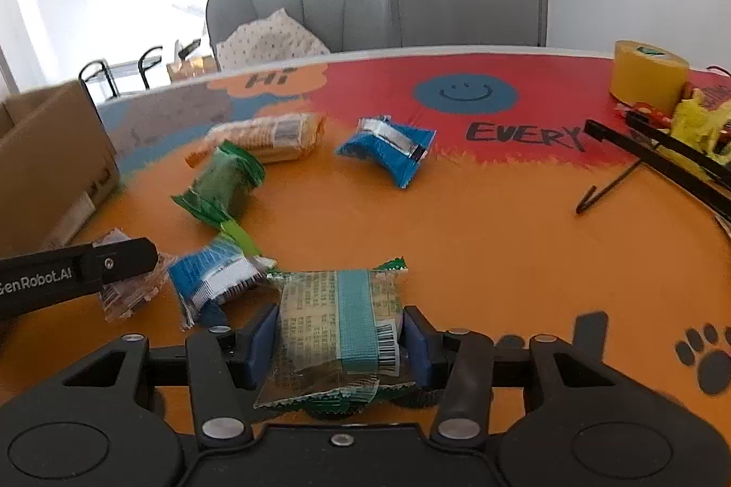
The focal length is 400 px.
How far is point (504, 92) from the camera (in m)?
0.33
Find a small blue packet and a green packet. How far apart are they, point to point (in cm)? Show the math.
Small blue packet: pixel (398, 146), depth ≈ 24.6 cm
Green packet: pixel (218, 195), depth ≈ 23.0 cm
Difference across the image ≈ 11.2 cm
Depth difference = 24.6 − 23.0 = 1.6 cm
Straight-line distance = √(difference across the image² + depth difference²) = √(11.2² + 1.6²) = 11.3 cm
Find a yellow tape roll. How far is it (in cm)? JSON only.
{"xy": [648, 73], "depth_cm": 25.9}
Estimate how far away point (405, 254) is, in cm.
20.8
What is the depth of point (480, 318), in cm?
17.1
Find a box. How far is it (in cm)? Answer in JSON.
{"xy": [21, 183], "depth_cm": 19.6}
